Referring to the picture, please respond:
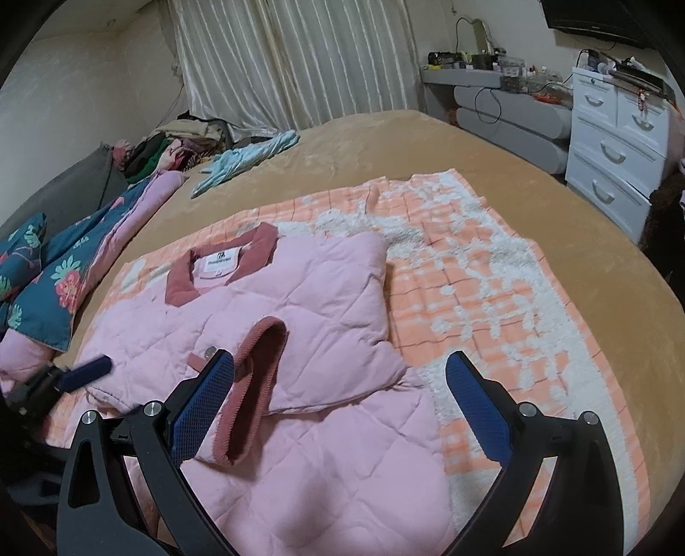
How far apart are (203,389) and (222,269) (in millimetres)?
386

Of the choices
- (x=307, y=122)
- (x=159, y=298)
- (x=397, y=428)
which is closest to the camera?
(x=397, y=428)

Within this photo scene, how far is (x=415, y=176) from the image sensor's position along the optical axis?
0.527m

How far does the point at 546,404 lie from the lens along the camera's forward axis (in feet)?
0.541

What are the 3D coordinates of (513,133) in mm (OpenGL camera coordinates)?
(1011, 862, -1106)

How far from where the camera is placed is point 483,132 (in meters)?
1.387

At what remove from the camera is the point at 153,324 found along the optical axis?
0.271m

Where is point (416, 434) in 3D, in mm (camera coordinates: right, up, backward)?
(58, -118, -172)

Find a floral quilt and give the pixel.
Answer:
(51, 273)

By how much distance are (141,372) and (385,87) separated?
9.117 feet

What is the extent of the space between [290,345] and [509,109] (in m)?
1.694

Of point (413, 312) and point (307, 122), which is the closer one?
point (413, 312)

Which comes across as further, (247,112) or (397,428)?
(247,112)

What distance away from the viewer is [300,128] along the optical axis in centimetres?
228.3

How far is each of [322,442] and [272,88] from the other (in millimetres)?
2711

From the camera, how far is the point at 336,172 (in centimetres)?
66.6

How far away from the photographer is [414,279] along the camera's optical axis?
0.319 m

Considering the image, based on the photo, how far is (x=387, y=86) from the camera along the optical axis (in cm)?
203.0

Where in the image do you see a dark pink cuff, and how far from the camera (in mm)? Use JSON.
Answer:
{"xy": [256, 385], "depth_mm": 206}

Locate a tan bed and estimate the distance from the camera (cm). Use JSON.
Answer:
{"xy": [428, 145], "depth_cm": 69.7}
